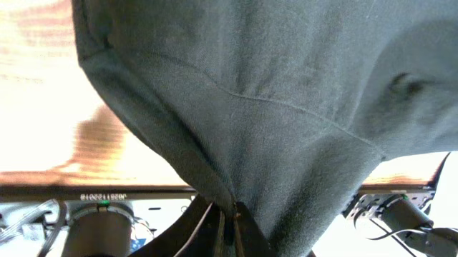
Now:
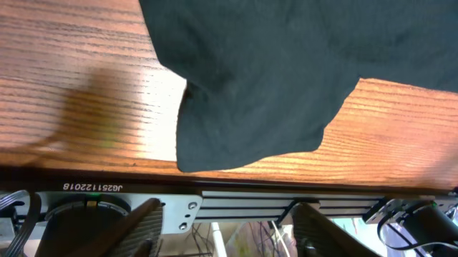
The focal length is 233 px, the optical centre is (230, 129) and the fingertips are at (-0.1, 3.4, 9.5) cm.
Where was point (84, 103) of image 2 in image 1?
[94, 131]
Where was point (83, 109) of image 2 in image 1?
[93, 136]
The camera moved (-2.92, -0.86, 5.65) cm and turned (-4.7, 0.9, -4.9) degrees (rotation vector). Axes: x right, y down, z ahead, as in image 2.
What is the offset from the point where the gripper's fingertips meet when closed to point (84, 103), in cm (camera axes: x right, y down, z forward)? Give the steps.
Same point in image 1: (94, 131)
Lens distortion: small
With the camera's turn undone = (94, 131) rotated by (4.7, -0.9, 4.9) degrees = (90, 100)
Shift in x = 90 - 84 = 6 px, too small to triangulate
Estimated depth ~ 17.4 cm
Right of the camera = (x - centre x) * depth / focal length = (84 - 230) * 17.4 / 233 = -10.9 cm
Down from the camera = (y - centre y) * depth / focal length = (103 - 129) * 17.4 / 233 = -1.9 cm
From the fingertips = (right, down, depth) - fingertips = (-10.9, -1.9, 17.4) - (-0.1, 3.4, 9.5) = (-10.8, -5.3, 7.9) cm
Between the fingers? no
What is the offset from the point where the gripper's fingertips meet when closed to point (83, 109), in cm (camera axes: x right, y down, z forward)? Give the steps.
Same point in image 1: (93, 136)
Lens distortion: small
With the camera's turn undone = (93, 136) rotated by (4.7, -0.9, 4.9) degrees = (88, 105)
Shift in x = 88 - 83 = 5 px, too small to triangulate
Estimated depth ~ 17.7 cm
Right of the camera = (x - centre x) * depth / focal length = (83 - 230) * 17.7 / 233 = -11.2 cm
Down from the camera = (y - centre y) * depth / focal length = (109 - 129) * 17.7 / 233 = -1.5 cm
From the fingertips = (right, down, depth) - fingertips = (-11.2, -1.5, 17.7) - (-0.1, 3.4, 9.5) = (-11.1, -4.9, 8.2) cm
Between the fingers? no
